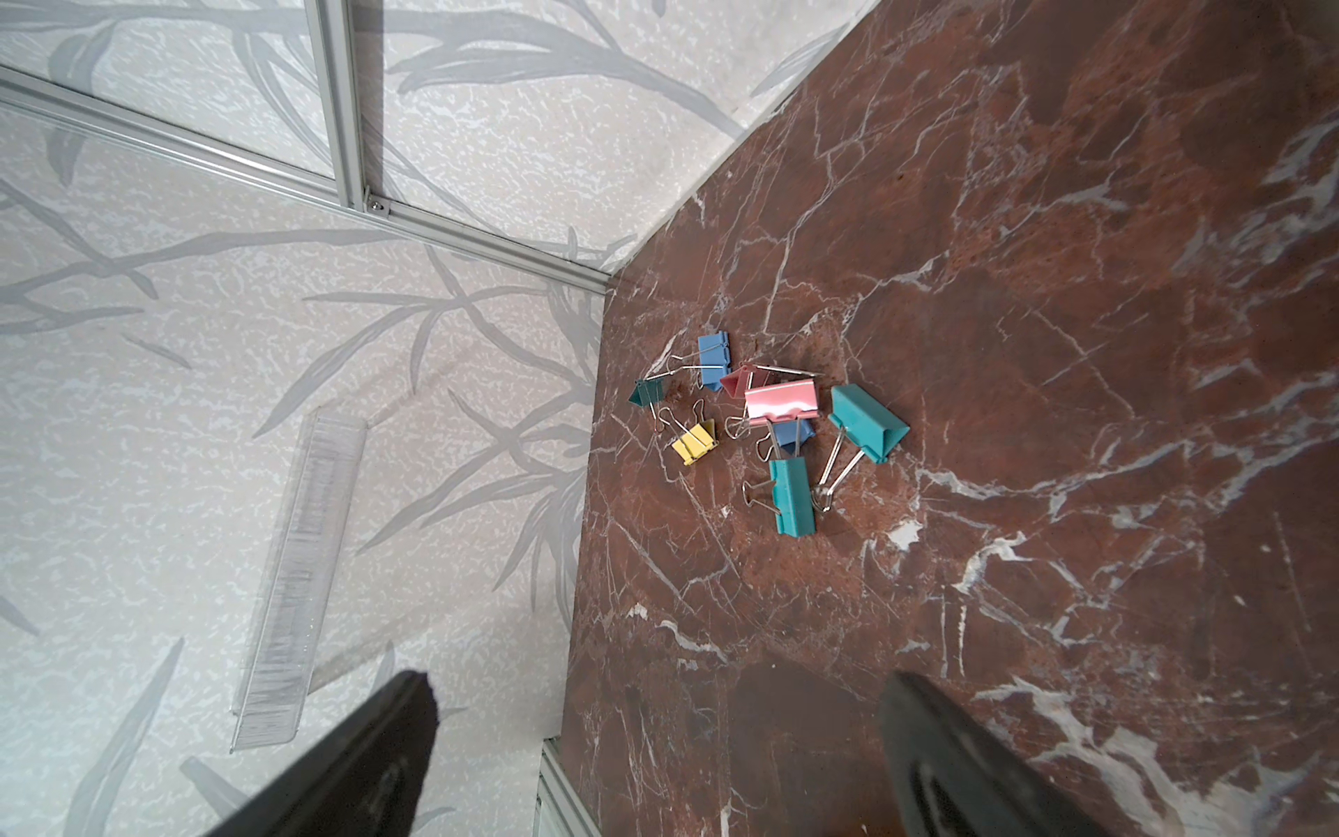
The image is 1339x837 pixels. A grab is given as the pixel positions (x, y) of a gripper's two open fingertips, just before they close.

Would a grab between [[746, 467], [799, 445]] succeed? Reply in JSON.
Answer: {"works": false, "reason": "slips"}

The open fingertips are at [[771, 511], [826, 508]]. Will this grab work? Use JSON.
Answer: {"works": true}

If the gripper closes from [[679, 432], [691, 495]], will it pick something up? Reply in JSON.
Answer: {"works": false, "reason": "slips"}

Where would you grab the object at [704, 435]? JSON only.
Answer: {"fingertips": [[695, 414], [708, 478]]}

